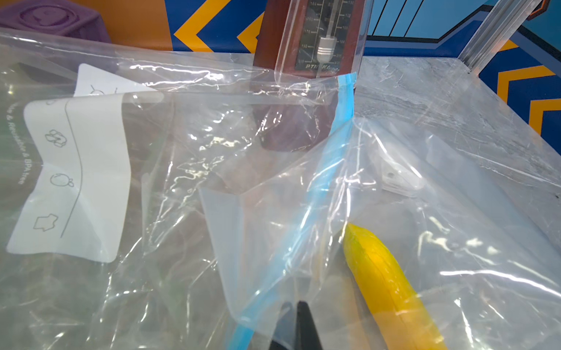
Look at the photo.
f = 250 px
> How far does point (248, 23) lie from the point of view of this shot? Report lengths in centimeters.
35.2 cm.
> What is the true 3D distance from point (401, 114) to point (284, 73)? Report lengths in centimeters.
20.6 cm.
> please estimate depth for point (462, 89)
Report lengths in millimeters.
404 mm.
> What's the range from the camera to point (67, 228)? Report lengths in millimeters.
146 mm.
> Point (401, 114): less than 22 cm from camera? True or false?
False.
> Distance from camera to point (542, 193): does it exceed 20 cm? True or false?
True.
